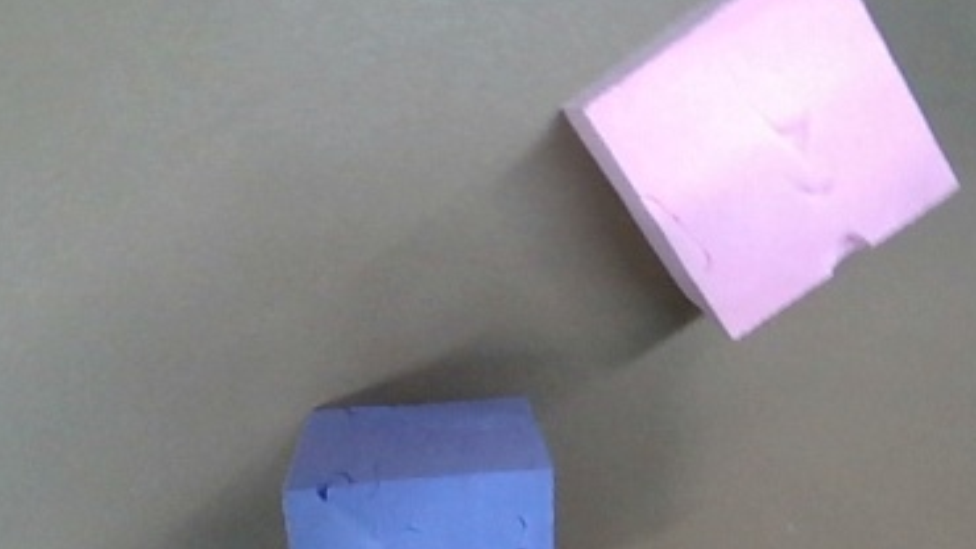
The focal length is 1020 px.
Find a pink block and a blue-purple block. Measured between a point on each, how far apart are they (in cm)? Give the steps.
Pink block: pixel (766, 141), depth ≈ 21.4 cm
Blue-purple block: pixel (418, 502), depth ≈ 23.3 cm
Difference in the image plane ≈ 10.8 cm
Depth difference = 23.3 − 21.4 = 1.9 cm
Straight-line distance = √(difference in the image plane² + depth difference²) = √(10.8² + 1.9²) = 11.0 cm
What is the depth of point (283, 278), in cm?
27.2
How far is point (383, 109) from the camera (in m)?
0.261
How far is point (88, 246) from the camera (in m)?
0.265
